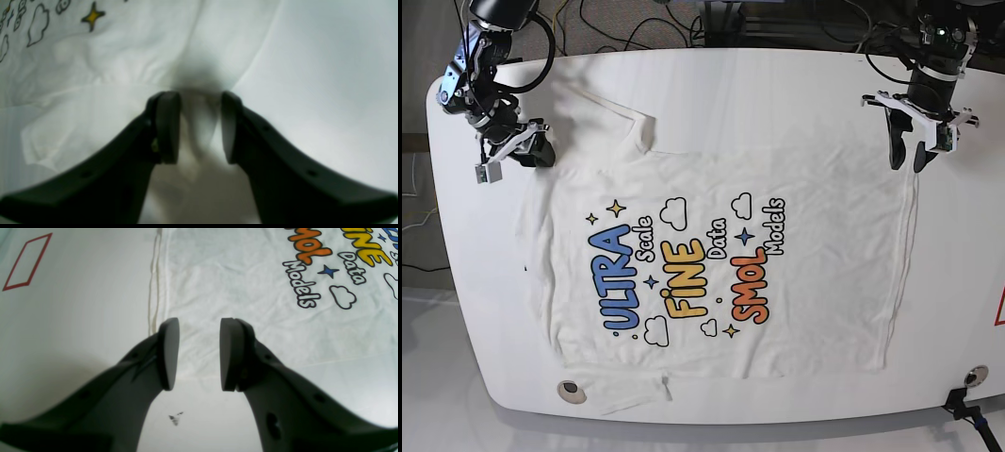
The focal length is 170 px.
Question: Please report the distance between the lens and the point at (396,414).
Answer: 18.8 centimeters.

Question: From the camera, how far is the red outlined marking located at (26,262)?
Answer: 37.8 centimeters.

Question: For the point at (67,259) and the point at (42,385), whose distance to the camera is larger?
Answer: The point at (67,259).

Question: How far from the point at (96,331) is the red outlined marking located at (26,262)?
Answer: 29.8 centimeters.

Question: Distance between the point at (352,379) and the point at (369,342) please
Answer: 6.2 centimeters.

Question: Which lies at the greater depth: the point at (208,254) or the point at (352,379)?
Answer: The point at (208,254).

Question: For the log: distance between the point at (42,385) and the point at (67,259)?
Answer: 27.2 centimeters.

